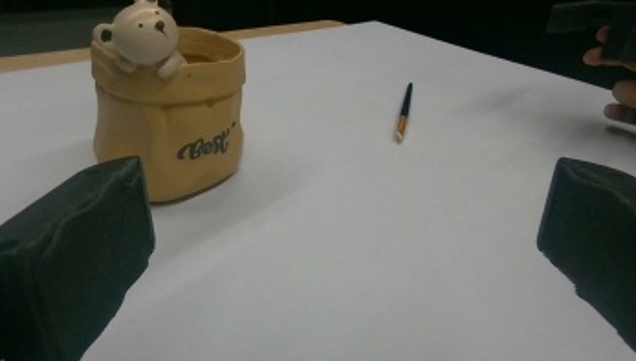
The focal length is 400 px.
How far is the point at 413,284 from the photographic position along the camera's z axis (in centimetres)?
19.5

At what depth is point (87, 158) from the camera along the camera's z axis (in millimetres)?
249

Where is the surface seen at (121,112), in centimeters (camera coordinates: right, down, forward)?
(-9.6, -3.3, 19.4)

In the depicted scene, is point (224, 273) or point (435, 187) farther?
point (435, 187)

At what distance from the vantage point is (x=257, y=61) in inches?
17.98

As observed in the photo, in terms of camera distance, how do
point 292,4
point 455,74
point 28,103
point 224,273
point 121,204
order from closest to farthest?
point 121,204 < point 224,273 < point 28,103 < point 455,74 < point 292,4

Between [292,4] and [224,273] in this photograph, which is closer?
[224,273]

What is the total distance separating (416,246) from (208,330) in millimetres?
119

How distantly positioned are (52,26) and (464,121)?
1.69m

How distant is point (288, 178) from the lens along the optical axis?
0.26 m

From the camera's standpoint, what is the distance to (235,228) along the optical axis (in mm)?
213

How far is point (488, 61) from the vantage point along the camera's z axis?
1.952 ft

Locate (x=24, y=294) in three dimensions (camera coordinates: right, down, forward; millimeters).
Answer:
(-42, 16, 56)

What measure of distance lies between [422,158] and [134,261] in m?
0.26

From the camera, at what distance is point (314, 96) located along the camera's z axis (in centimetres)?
39.0

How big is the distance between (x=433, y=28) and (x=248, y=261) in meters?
1.06

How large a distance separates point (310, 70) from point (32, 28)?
1.51 metres

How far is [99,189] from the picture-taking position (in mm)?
72

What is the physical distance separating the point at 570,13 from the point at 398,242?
1.013 ft

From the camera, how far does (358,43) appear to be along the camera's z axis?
1.927 feet

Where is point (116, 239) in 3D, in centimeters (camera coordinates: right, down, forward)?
(-3.8, 1.1, 7.4)

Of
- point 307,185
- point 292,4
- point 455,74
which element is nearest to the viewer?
point 307,185

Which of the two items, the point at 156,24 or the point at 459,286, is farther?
the point at 459,286
